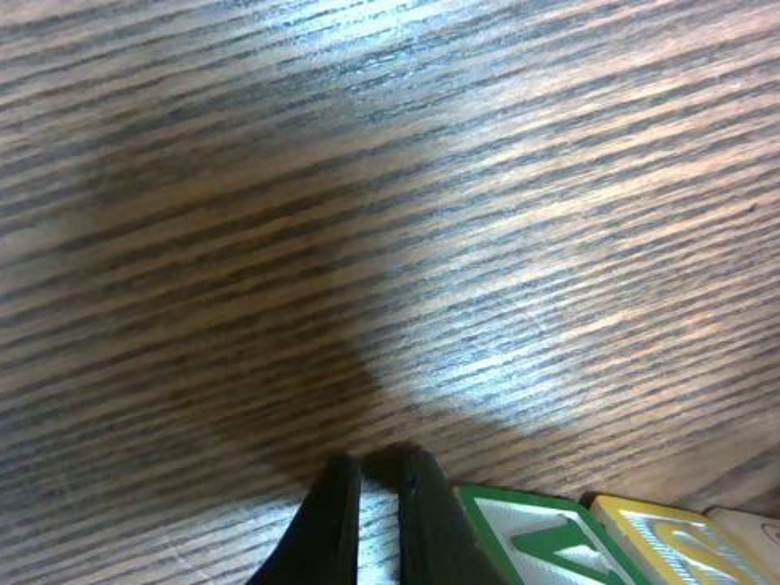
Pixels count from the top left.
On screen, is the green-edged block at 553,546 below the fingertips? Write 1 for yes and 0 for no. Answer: 1
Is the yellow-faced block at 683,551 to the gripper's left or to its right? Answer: Right
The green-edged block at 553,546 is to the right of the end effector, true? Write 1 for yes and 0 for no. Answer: 1
